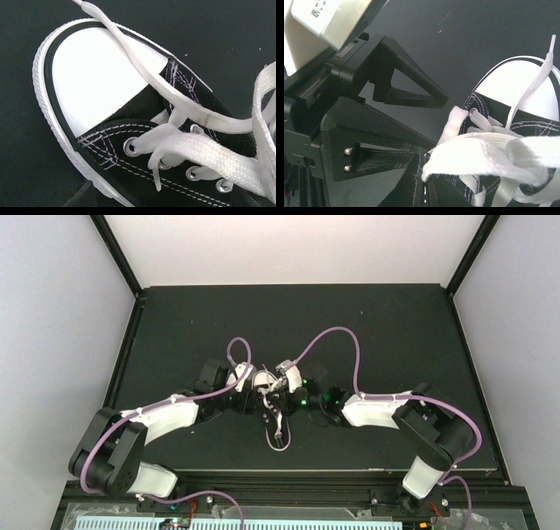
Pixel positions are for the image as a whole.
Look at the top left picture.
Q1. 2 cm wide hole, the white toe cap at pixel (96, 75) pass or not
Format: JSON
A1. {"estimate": false}

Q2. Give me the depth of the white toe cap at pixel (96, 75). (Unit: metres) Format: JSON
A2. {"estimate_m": 0.112}

